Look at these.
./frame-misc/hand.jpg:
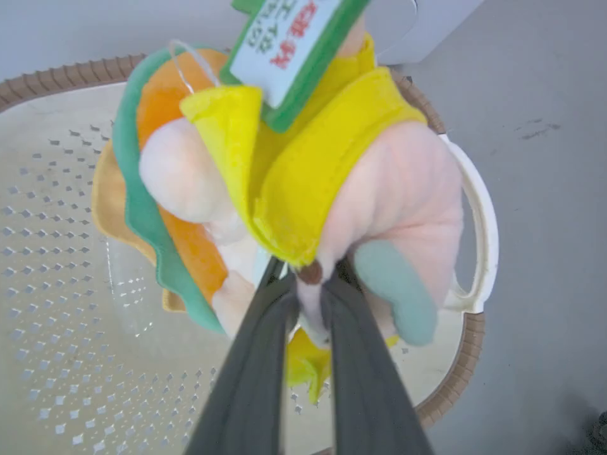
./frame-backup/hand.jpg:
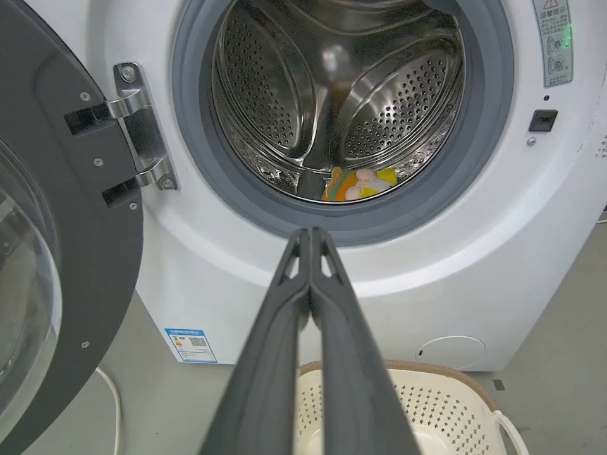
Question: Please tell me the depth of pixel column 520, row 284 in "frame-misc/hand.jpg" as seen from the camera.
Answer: About 0.385 metres

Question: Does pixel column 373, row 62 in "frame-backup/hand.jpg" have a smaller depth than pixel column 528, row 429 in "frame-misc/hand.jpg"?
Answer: Nope

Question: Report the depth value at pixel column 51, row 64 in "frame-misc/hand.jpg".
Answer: About 0.242 metres

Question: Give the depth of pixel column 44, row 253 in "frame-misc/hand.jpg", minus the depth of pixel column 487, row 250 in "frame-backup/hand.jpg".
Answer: -0.144 metres

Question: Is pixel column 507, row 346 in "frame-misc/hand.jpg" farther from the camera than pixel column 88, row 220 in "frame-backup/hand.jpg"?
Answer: Yep

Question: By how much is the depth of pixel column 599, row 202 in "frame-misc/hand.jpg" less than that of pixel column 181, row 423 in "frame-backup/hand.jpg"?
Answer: 0.137 metres

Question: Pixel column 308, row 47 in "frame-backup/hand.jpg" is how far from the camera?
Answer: About 0.599 metres

